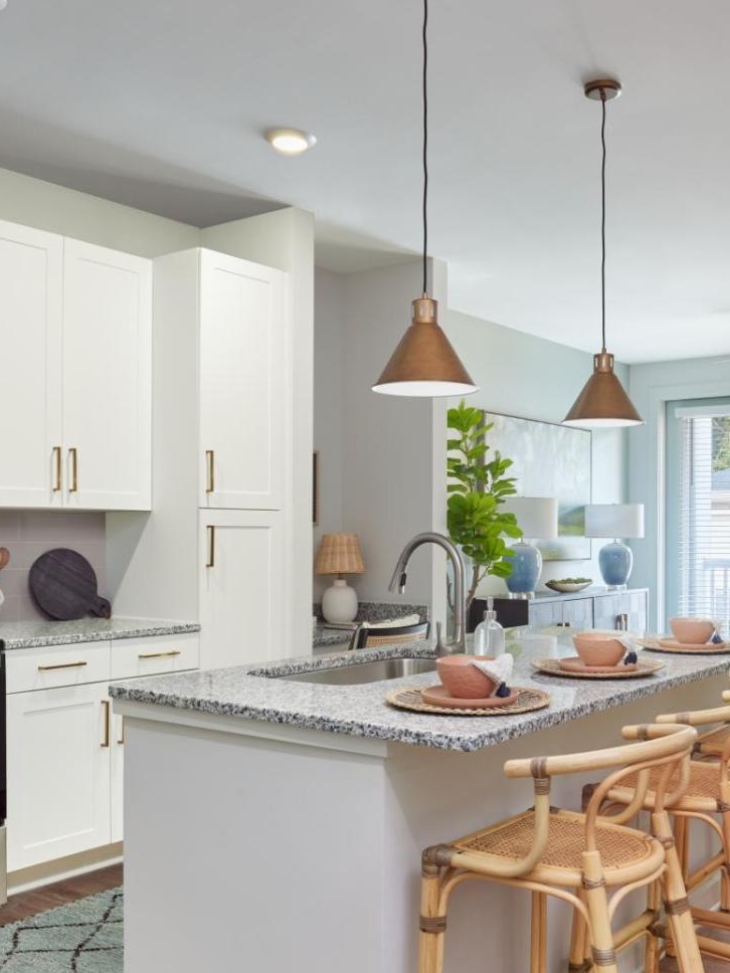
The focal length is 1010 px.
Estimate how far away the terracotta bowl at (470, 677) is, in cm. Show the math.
Edges: (440, 683), (495, 683)
True size ~ 11.3 cm
Size in the image = 495 - 440 = 55 px
Distance = focal length * true size / size in the image = 1010 * 11.3 / 55 = 207.5 cm
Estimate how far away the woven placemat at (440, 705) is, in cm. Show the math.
Edges: (385, 701), (549, 703)
True size ~ 33.5 cm
Size in the image = sqrt((549 - 385)**2 + (703 - 701)**2) = 164 px
Distance = focal length * true size / size in the image = 1010 * 33.5 / 164 = 206.3 cm
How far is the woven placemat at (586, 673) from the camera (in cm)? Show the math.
Edges: (534, 666), (661, 669)
True size ~ 31.8 cm
Size in the image = sqrt((661 - 534)**2 + (669 - 666)**2) = 127 px
Distance = focal length * true size / size in the image = 1010 * 31.8 / 127 = 252.9 cm
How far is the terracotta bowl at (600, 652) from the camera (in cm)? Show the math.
Edges: (574, 647), (628, 647)
True size ~ 13.6 cm
Size in the image = 628 - 574 = 54 px
Distance = focal length * true size / size in the image = 1010 * 13.6 / 54 = 254.4 cm
